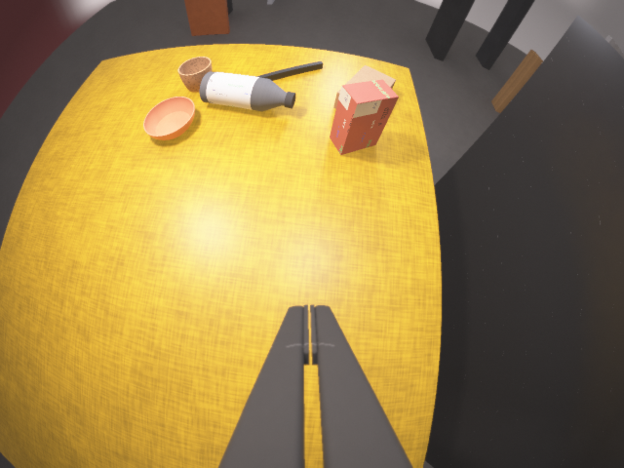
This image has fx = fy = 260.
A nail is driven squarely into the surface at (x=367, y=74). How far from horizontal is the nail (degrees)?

90

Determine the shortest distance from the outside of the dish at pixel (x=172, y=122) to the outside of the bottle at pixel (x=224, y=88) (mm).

16

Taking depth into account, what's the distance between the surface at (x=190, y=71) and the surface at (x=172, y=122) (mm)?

139

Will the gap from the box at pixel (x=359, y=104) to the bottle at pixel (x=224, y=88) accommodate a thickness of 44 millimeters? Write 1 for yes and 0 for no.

1

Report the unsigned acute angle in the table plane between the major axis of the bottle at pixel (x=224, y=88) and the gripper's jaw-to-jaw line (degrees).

16

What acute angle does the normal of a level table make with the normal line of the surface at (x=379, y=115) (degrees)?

90

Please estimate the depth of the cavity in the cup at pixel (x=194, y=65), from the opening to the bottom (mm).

50

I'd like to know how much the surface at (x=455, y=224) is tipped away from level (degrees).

90

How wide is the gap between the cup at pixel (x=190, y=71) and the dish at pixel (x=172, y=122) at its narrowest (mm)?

39

